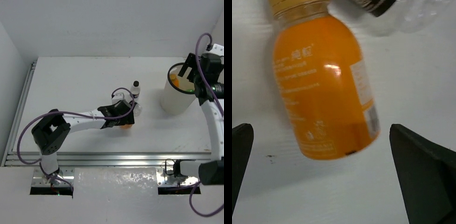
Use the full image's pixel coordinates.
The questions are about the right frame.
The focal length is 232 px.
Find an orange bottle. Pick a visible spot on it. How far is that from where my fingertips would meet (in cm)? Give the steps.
Where the fingertips would meet: at (320, 128), depth ~ 14.9 cm
Orange bottle: at (322, 94), depth ~ 14.3 cm
Ahead = object depth - fingertip depth = 14.3 - 14.9 = -0.6 cm
Right of the fingertips ~ 0.1 cm
Down from the fingertips ~ -2.2 cm
Distance = sqrt(ahead**2 + right**2 + down**2) = sqrt((-0.6)**2 + 0.1**2 + (-2.2)**2) = 2.3 cm
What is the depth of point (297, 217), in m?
0.221
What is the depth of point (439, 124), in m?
0.248
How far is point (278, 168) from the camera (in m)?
0.204
